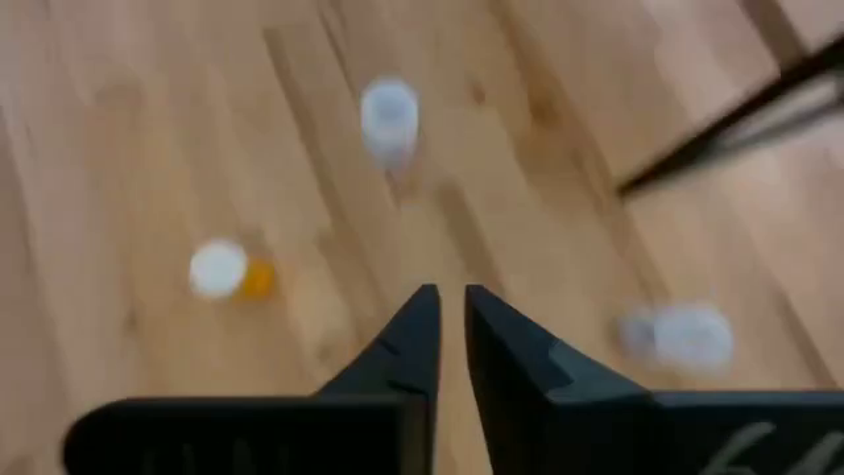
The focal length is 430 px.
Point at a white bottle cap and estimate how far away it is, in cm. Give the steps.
Position in the image: (388, 100)
Edge pixels: (361, 123), (418, 123)
Size in the image = 418 − 361 = 57 px
Real size ≈ 3.0 cm
Depth = focal length × real size ÷ size in the image = 430 × 3.0 ÷ 57 = 22.6 cm
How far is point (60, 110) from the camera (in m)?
0.285
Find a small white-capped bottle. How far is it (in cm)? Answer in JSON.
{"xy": [678, 335], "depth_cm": 22.3}
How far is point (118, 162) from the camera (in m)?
0.280
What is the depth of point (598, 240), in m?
0.283
